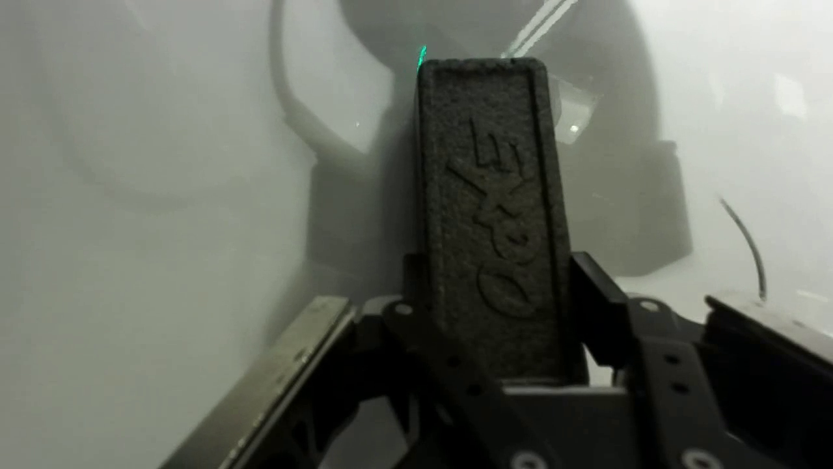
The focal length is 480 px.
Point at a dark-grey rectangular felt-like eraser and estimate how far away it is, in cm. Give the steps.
Pixel: (494, 195)
Edge pixels: (422, 232), (564, 213)
Size in the image = √((564 - 422)² + (232 - 213)²) = 143 px
True size ≈ 4.8 cm
Distance from the camera = focal length × true size / size in the image = 480 × 4.8 / 143 = 16.1 cm
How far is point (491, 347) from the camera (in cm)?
14.5
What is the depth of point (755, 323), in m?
0.114
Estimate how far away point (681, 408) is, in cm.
8.2
